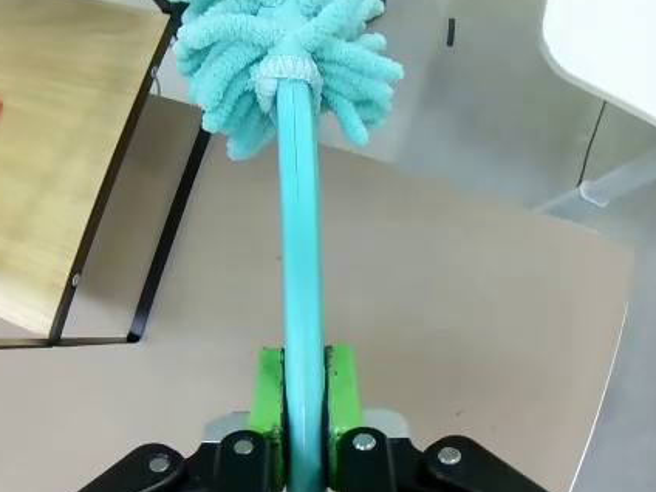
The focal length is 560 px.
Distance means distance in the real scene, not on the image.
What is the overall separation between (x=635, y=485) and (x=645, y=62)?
4.096 ft

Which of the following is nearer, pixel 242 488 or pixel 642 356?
pixel 242 488

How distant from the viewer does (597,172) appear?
138.0 cm

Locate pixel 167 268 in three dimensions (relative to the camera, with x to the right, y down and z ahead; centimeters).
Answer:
(-12.9, 1.9, 44.0)

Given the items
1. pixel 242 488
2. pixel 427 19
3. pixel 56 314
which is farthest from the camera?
pixel 427 19

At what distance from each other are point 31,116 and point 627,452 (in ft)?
5.020

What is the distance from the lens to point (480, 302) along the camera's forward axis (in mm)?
448

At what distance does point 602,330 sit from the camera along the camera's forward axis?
1.478 feet

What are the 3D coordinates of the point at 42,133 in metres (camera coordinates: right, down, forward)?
(-0.163, -0.064, 0.287)

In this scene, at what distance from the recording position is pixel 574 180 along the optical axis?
1379mm

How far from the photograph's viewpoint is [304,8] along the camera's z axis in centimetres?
13.7

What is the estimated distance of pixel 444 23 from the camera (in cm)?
142.3

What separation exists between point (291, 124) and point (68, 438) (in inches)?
15.79

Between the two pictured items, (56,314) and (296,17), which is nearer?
(296,17)

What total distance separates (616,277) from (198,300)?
36.4 centimetres

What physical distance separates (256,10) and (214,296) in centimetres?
32.5

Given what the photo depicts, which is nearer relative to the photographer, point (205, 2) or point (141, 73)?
point (205, 2)

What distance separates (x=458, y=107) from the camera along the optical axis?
1.393 metres

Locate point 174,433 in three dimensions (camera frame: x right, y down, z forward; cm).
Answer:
(-12.2, 15.4, 42.4)

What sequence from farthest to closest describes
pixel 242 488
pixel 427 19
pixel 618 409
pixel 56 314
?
pixel 427 19 → pixel 618 409 → pixel 56 314 → pixel 242 488

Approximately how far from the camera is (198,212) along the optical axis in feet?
1.466

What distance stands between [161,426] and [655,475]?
143.5 cm

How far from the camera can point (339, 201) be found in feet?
1.487
